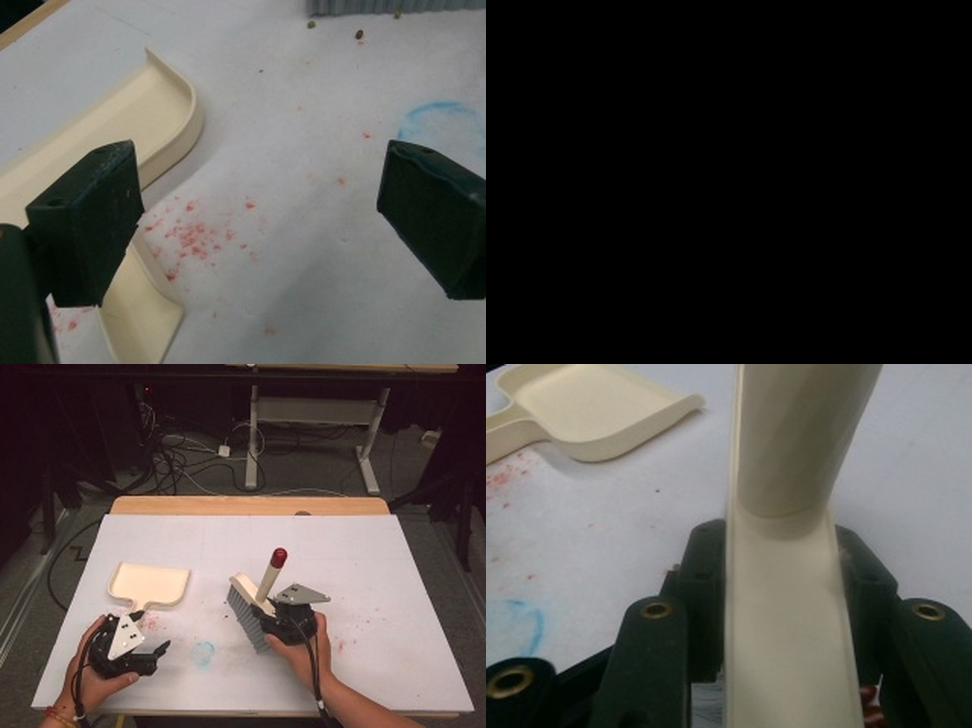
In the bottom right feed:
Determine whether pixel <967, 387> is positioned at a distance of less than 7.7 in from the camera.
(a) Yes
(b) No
(b)

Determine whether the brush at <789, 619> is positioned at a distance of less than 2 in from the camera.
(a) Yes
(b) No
(b)

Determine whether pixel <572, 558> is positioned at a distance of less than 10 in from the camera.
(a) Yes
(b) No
(a)

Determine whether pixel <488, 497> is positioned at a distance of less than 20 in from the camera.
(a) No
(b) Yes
(b)

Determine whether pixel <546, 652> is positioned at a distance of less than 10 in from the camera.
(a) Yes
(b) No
(a)

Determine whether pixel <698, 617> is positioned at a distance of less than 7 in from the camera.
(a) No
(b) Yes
(b)

